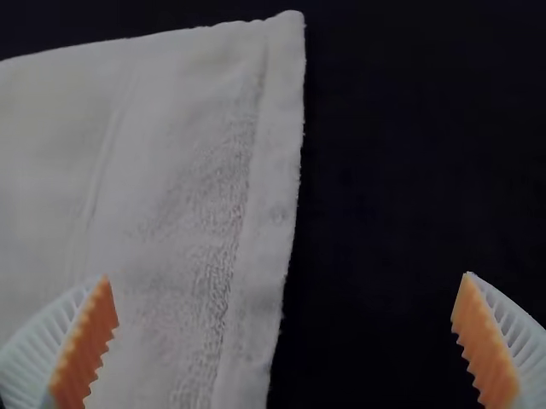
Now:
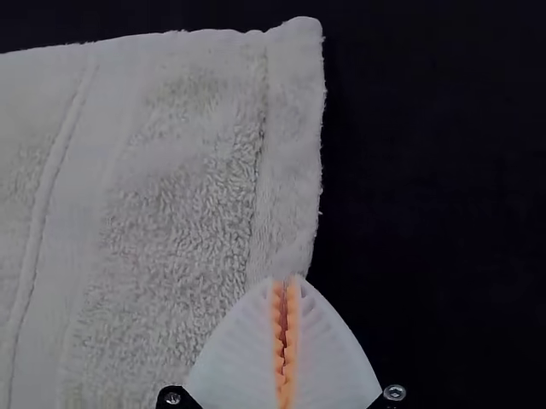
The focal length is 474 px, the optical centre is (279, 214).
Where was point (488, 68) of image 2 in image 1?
[428, 41]
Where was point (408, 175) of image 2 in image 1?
[364, 117]
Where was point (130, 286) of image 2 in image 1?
[170, 202]
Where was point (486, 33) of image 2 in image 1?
[429, 16]
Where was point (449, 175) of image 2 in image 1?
[395, 115]
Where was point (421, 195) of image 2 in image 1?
[374, 129]
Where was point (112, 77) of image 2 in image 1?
[148, 67]
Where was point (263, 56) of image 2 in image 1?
[259, 45]
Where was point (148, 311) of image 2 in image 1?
[182, 217]
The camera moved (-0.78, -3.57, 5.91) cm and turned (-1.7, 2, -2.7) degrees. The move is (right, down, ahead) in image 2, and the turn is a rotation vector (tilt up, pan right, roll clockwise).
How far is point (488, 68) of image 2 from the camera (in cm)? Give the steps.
Match in image 1: (428, 41)
Lens distortion: too large to triangulate
Estimated depth ≈ 15.9 cm
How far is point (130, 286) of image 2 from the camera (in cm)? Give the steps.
Match in image 1: (170, 202)
Lens distortion: too large to triangulate
Estimated depth ≈ 13.6 cm
